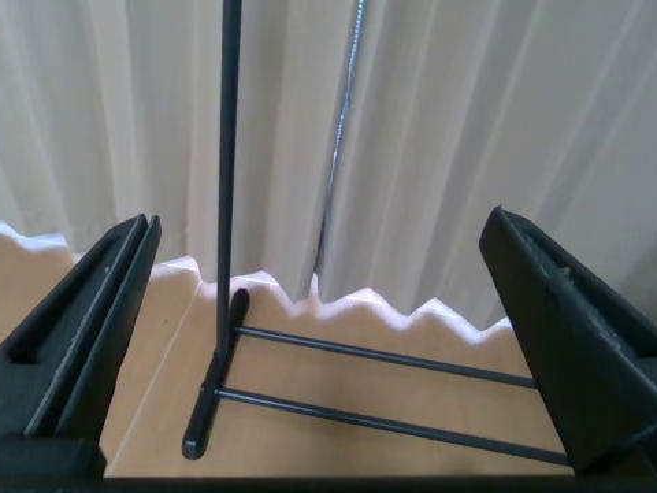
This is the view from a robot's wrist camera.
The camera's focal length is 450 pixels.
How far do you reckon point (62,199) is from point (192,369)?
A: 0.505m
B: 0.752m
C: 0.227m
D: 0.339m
A

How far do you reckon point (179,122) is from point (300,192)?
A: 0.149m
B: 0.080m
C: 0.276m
C

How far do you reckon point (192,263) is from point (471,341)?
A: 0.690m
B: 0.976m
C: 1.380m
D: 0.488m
A

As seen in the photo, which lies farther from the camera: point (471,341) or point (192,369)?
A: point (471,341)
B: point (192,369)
A

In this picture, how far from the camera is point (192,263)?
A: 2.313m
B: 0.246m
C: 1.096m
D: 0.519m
C

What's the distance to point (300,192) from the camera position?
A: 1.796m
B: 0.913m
B

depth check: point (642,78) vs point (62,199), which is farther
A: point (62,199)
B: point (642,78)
A

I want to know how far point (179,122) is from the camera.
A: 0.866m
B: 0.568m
A

